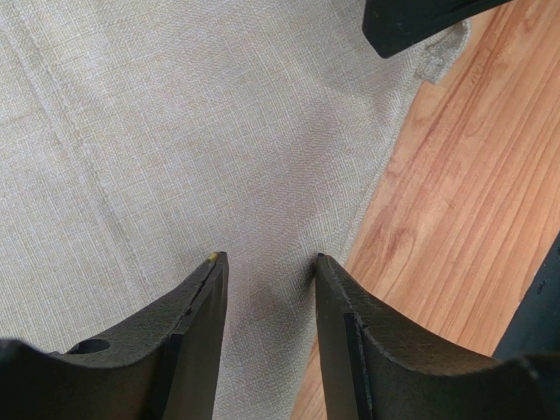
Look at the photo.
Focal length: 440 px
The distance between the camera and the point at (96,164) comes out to 7.0 inches.
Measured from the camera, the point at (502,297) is 7.2 inches away.
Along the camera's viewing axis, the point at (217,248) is 6.9 inches out.
